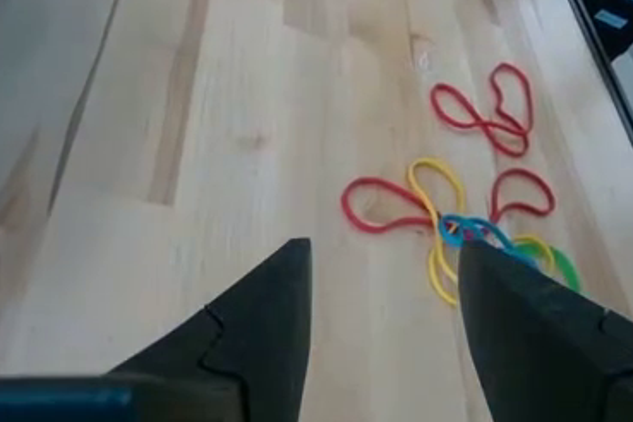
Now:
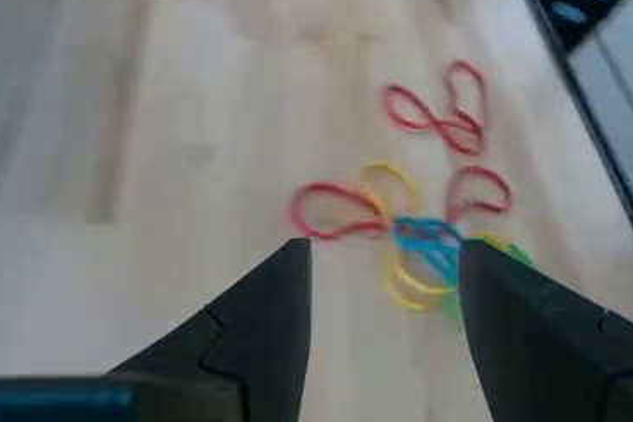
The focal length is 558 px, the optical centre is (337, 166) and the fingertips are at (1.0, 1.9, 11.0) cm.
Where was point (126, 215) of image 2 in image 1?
[183, 199]
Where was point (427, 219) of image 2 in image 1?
[472, 217]
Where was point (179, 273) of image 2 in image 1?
[233, 259]
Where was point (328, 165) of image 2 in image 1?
[377, 160]
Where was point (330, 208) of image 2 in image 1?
[378, 202]
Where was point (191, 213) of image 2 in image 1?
[245, 201]
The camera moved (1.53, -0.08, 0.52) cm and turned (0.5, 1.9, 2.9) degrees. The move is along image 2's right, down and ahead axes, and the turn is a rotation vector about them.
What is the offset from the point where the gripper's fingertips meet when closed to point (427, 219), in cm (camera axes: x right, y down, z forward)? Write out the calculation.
In image 1: (472, 217)
Lens distortion: small
Corrected for the turn = (472, 217) rotated by (-0.5, -1.9, -2.9) degrees = (455, 215)
Parallax in x = 455 - 427 = 28 px
Pixels from centre = 455 - 337 = 118 px
Depth = (focal length * move right - pixels from centre * move ahead) / parallax = (558 * 1.53 - 118 * 0.52) / 28 = (853.74 - 61.36) / 28 = 792.38 / 28 = 28.3 cm
Right of the camera = (x - centre x) * depth / focal length = (427 - 337) * 28.3 / 558 = 4.6 cm
Down from the camera = (y - centre y) * depth / focal length = (219 - 166) * 28.3 / 558 = 2.7 cm
From the fingertips = (right, down, depth) - fingertips = (4.6, 2.7, 28.3) - (1.0, 1.9, 11.0) = (3.6, 0.8, 17.3) cm
Would closing now pinch that exact spot? no
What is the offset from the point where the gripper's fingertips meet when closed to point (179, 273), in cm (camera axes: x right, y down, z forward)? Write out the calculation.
In image 1: (233, 259)
Lens distortion: small
Corrected for the turn = (233, 259) rotated by (-0.5, -1.9, -2.9) degrees = (219, 270)
Parallax in x = 219 - 179 = 40 px
Pixels from centre = 219 - 337 = -118 px
Depth = (focal length * move right - pixels from centre * move ahead) / parallax = (558 * 1.53 - (-118) * 0.52) / 40 = (853.74 - (-61.36)) / 40 = 915.1 / 40 = 22.9 cm
Right of the camera = (x - centre x) * depth / focal length = (179 - 337) * 22.9 / 558 = -6.5 cm
Down from the camera = (y - centre y) * depth / focal length = (273 - 166) * 22.9 / 558 = 4.4 cm
From the fingertips = (right, down, depth) - fingertips = (-6.5, 4.4, 22.9) - (1.0, 1.9, 11.0) = (-7.5, 2.5, 11.9) cm
Would closing now pinch that exact spot? no
